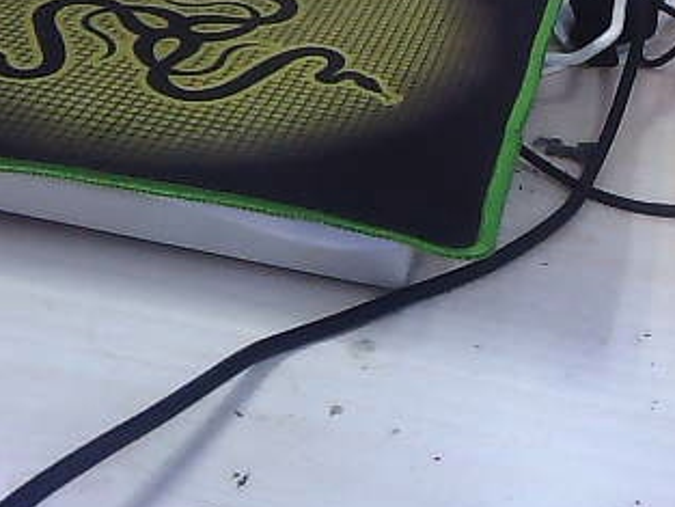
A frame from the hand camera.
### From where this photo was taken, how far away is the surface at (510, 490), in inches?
10.9

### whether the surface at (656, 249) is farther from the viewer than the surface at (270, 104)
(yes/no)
Yes

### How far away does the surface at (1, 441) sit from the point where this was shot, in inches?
11.5

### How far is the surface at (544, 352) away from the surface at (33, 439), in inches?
6.3

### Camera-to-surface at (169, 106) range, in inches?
12.5

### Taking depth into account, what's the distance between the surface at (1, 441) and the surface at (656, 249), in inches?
9.5

